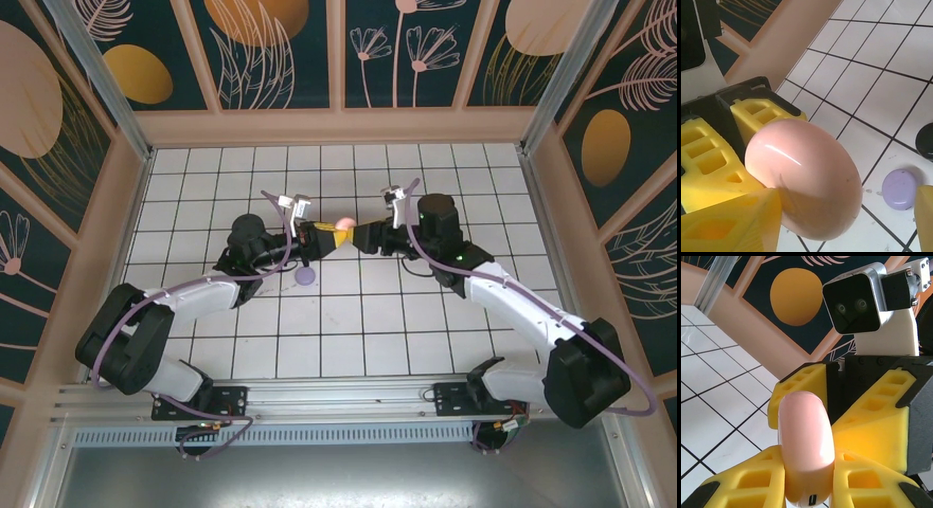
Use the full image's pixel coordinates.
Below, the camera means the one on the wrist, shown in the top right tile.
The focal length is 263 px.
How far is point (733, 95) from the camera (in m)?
0.15
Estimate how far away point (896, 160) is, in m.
0.35
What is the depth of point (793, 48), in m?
0.75
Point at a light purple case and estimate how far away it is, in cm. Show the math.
Pixel: (900, 189)
Opposite edges: (895, 208), (902, 169)
Size in the image = √((902 − 895)² + (208 − 169)²) = 40 px
Actual size ≈ 4.6 cm
Distance from the camera = focal length × actual size ÷ size in the image = 263 × 4.6 ÷ 40 = 30.2 cm
